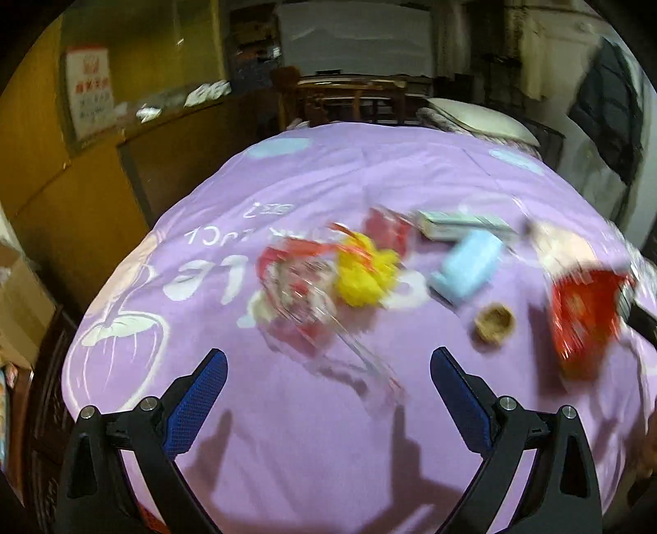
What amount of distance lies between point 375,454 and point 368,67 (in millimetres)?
3449

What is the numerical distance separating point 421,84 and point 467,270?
3.525 meters

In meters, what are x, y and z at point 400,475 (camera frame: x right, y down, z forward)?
(0.039, 0.108, 0.105)

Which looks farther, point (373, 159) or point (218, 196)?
point (373, 159)

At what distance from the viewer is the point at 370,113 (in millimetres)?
2346

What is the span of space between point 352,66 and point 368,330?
333.1 centimetres

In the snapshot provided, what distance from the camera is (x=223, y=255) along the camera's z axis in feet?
0.776

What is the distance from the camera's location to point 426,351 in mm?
158

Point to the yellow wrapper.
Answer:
(366, 271)

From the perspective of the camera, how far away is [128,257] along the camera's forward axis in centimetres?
26.0

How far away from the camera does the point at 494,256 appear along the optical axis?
0.175m

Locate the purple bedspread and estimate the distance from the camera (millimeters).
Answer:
(288,431), 128 millimeters

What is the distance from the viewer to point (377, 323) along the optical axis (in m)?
0.177

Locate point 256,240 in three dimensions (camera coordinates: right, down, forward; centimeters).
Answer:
(-7.5, -4.0, 25.2)

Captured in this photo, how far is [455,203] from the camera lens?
28.2 centimetres

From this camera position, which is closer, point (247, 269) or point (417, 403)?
point (417, 403)

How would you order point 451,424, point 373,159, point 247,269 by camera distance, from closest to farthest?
point 451,424 < point 247,269 < point 373,159

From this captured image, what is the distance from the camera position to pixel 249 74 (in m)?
2.281

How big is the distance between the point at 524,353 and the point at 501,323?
32mm
